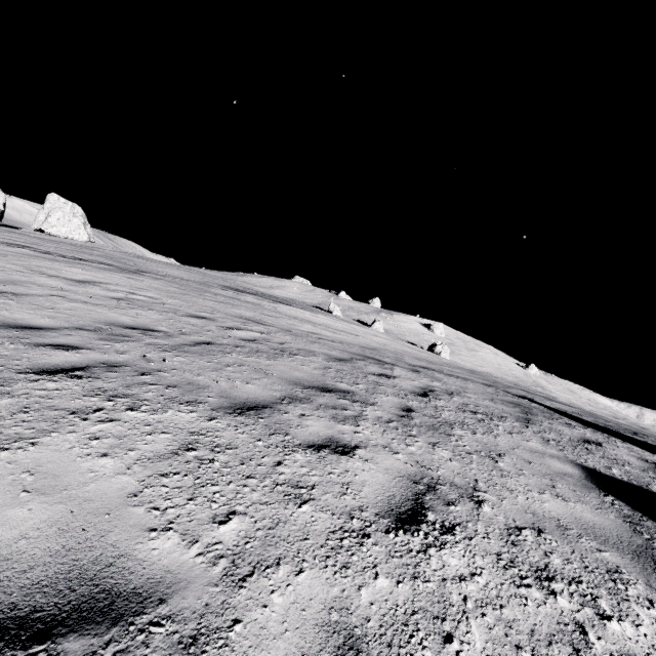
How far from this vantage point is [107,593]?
166 centimetres

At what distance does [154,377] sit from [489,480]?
4224mm

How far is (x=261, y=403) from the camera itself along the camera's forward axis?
13.8 ft

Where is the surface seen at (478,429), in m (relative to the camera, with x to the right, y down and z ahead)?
(2.45, 1.66, 5.35)

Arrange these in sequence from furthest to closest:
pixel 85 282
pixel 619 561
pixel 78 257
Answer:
pixel 78 257, pixel 85 282, pixel 619 561

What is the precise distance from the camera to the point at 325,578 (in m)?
2.00

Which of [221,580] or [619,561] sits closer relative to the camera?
[221,580]

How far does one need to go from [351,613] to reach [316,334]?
1003cm

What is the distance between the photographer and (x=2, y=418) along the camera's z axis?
2766 mm

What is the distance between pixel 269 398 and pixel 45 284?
26.5 ft

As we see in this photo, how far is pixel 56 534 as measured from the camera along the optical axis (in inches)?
74.6

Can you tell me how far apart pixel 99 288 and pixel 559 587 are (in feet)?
37.5

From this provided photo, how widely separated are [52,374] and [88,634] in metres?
3.15

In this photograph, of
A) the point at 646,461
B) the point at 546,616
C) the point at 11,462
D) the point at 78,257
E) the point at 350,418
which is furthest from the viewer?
the point at 78,257

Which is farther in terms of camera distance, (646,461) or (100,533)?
(646,461)

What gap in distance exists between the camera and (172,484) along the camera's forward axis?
2463 mm

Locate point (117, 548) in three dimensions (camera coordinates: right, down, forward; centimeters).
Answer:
(-122, 127, 189)

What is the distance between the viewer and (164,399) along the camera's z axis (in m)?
3.66

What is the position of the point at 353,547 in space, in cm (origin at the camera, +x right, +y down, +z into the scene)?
(17, 152, 227)

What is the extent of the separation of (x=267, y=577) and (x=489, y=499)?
238cm

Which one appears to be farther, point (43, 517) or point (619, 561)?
point (619, 561)

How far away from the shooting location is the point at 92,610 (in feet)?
5.17

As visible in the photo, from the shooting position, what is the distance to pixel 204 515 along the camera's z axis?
7.41 ft
